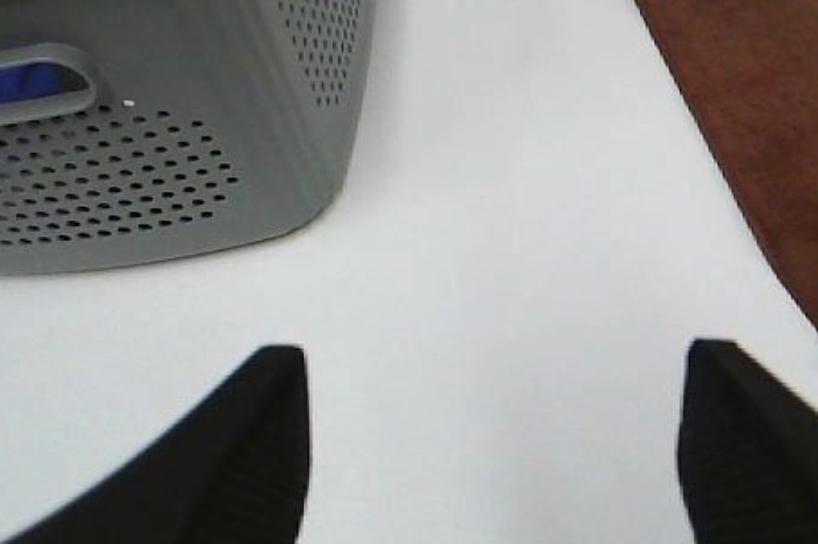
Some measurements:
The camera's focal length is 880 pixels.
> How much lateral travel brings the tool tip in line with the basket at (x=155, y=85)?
0.132 m left
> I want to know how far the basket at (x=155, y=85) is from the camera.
0.360 m
